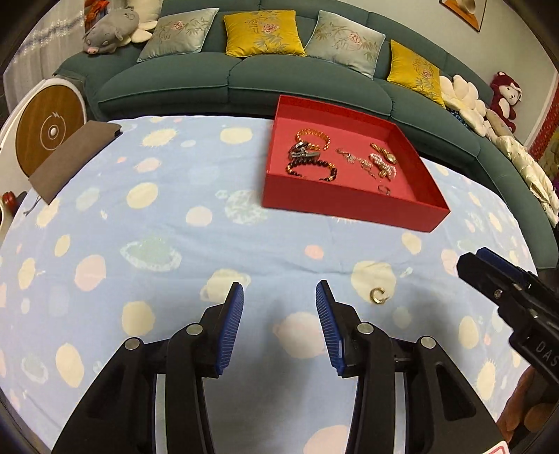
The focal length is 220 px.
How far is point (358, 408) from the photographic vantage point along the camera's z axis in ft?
0.145

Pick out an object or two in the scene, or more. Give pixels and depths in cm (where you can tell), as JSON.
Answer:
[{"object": "red tray", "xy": [353, 205], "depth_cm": 22.4}, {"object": "gold watch", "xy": [384, 153], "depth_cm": 34.1}, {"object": "gold bangle", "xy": [313, 138]}, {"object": "black bead bracelet", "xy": [311, 170]}]

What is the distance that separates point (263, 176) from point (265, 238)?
9.2 centimetres

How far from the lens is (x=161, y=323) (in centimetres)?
15.2

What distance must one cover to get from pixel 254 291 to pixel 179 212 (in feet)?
0.394

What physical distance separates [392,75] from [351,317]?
139.4 centimetres

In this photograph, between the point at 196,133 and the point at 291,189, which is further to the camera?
the point at 196,133

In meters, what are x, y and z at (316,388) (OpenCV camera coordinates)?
(0.029, 0.123, 0.141)

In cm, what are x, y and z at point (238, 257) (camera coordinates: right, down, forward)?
(-4.0, 2.1, 19.9)

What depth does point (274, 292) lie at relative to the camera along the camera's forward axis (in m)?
0.185

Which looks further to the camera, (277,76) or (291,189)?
(277,76)

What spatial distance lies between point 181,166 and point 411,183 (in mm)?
353

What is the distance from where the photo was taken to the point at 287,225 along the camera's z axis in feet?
0.750

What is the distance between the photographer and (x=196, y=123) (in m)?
0.331

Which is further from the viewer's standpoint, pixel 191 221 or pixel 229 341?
pixel 191 221

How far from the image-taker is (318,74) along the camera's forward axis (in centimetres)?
71.2

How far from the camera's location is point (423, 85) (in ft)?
2.752

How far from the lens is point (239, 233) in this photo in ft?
0.704
